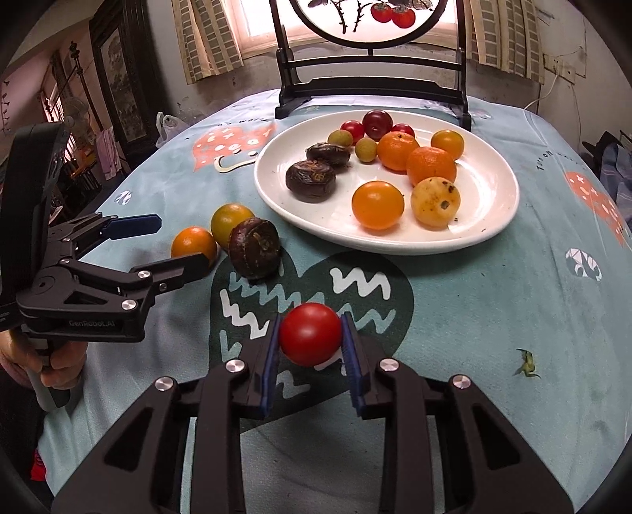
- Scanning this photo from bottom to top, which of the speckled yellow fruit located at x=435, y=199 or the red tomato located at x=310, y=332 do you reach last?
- The speckled yellow fruit
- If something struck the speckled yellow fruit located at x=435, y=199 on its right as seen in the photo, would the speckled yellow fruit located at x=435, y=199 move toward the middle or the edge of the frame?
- The middle
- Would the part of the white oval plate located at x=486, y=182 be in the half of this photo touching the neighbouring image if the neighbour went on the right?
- Yes
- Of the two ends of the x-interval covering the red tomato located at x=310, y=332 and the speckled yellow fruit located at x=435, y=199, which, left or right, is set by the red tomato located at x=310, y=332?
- Left
